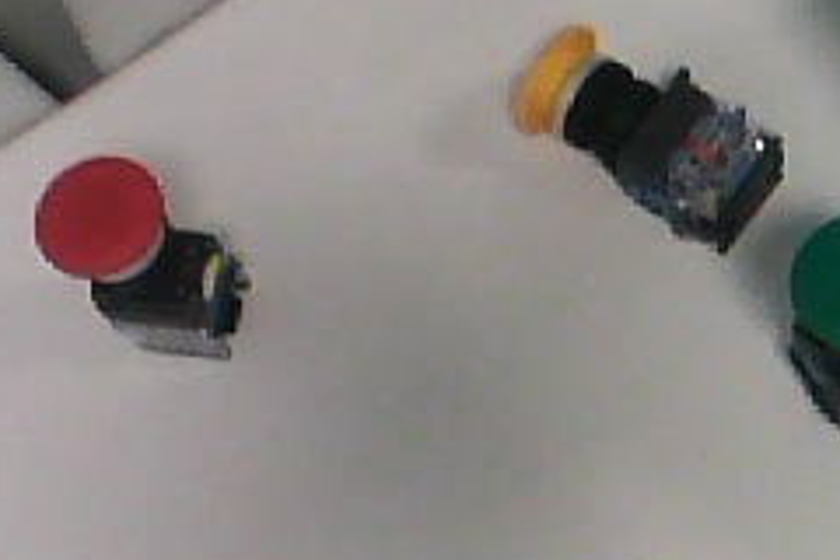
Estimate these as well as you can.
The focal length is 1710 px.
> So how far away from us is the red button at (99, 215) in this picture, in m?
Approximately 0.481 m.
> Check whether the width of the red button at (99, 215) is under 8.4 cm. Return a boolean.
True
